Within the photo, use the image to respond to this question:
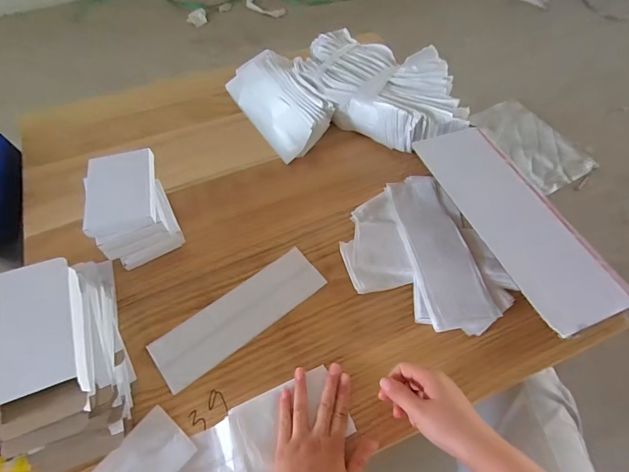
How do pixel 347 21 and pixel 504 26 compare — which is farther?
pixel 347 21

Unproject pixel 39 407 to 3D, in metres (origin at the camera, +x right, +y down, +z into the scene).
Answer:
(-0.284, 0.177, 0.395)

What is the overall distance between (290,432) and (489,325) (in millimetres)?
295

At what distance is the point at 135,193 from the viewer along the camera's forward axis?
0.497 meters

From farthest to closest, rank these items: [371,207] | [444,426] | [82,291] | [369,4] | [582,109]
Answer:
1. [369,4]
2. [582,109]
3. [371,207]
4. [82,291]
5. [444,426]

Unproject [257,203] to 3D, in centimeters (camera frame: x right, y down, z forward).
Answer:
(-9.4, -5.3, 63.0)

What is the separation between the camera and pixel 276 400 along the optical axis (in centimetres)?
47.2

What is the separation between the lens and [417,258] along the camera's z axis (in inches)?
22.40

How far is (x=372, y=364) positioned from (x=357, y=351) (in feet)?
0.083

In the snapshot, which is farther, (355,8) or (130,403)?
(355,8)

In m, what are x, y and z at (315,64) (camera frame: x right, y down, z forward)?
(0.002, -0.316, 0.706)

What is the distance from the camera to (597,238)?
50.09 inches

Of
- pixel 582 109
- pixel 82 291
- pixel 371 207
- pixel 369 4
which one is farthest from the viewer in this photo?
pixel 369 4

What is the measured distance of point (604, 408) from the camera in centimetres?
90.4

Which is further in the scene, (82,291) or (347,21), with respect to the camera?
(347,21)

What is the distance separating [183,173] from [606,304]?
64.0 centimetres

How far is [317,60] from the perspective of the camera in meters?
0.710

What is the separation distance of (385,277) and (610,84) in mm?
1792

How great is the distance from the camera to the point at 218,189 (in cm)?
63.5

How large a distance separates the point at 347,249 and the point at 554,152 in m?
1.152

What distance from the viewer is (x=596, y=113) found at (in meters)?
1.802

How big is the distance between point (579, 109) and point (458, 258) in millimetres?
1802

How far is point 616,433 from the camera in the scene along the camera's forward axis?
2.892 ft
